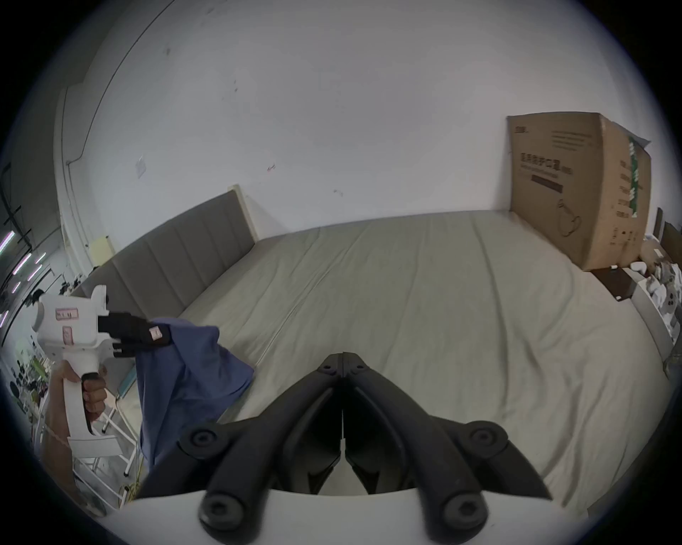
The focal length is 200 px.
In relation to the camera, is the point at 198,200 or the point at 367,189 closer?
the point at 367,189

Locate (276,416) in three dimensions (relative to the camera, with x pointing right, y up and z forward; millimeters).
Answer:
(-22, -50, 56)

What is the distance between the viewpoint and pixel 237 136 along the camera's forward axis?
0.876 meters

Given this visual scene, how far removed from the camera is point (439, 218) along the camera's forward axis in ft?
2.714

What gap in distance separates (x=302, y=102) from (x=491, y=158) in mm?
962

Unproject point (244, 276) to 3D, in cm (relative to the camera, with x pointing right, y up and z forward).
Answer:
(-40.6, -1.7, 78.8)

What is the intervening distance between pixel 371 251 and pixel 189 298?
0.785 m

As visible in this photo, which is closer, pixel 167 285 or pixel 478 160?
pixel 167 285

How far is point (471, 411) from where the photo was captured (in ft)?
0.693

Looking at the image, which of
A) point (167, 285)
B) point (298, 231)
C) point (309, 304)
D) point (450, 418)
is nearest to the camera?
point (450, 418)

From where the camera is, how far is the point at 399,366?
0.319 m

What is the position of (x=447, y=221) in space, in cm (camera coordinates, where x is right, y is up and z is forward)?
(46.1, 22.2, 78.3)

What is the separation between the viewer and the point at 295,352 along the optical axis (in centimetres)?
40.0

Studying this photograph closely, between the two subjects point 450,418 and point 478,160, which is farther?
point 478,160

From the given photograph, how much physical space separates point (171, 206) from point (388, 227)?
167.2 cm

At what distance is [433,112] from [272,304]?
103.4 centimetres

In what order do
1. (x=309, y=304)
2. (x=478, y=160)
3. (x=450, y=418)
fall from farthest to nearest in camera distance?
(x=478, y=160) → (x=309, y=304) → (x=450, y=418)

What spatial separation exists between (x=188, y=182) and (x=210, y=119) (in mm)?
485

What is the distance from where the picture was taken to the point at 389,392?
70mm

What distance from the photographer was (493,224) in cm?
67.7

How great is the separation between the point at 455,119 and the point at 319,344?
3.480ft

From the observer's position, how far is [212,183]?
105.8 cm

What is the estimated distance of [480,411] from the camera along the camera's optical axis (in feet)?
0.674
